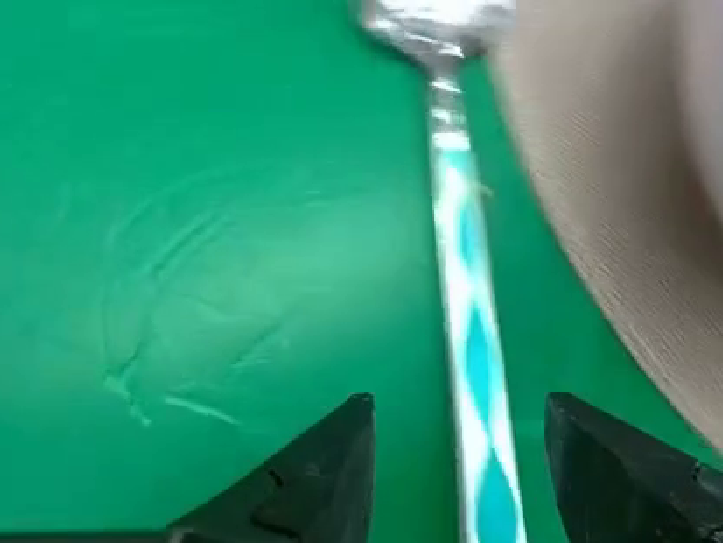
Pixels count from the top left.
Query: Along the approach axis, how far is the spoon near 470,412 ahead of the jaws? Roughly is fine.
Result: 2 cm
